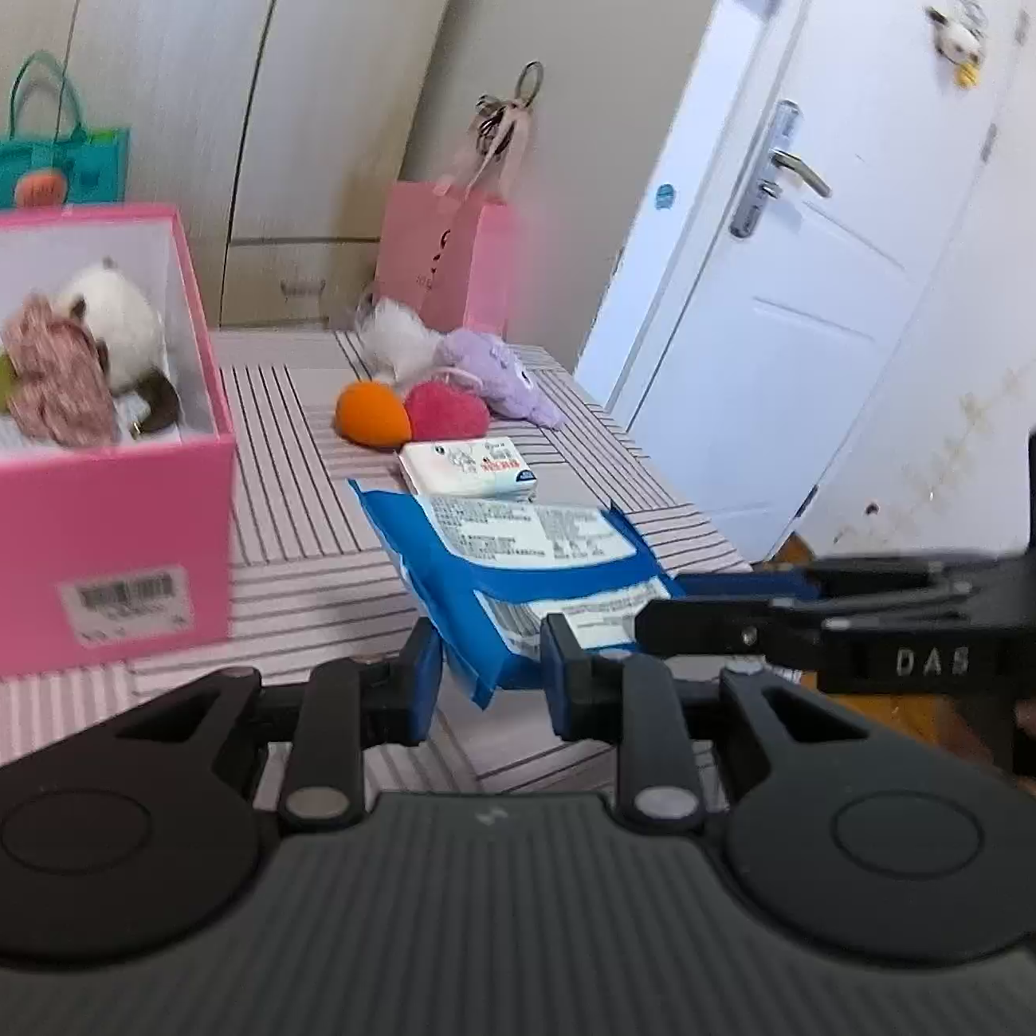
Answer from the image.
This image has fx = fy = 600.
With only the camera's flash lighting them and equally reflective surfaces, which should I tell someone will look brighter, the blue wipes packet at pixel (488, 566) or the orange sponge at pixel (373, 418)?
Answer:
the blue wipes packet
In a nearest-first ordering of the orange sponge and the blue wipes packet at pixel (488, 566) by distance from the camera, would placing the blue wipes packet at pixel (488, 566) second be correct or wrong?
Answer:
wrong
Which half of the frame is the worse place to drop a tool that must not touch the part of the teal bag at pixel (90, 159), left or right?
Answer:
left
